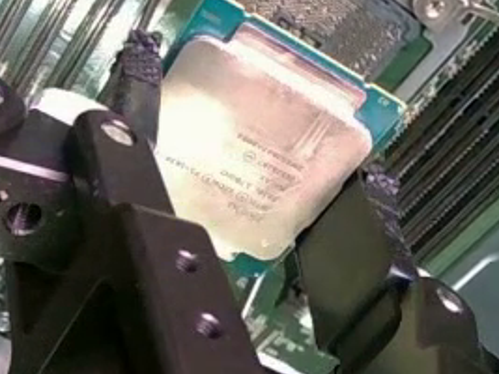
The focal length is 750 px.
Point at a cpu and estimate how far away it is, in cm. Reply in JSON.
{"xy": [260, 148], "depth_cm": 14.3}
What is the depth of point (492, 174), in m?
0.220
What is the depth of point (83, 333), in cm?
9.0
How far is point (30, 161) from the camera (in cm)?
10.3
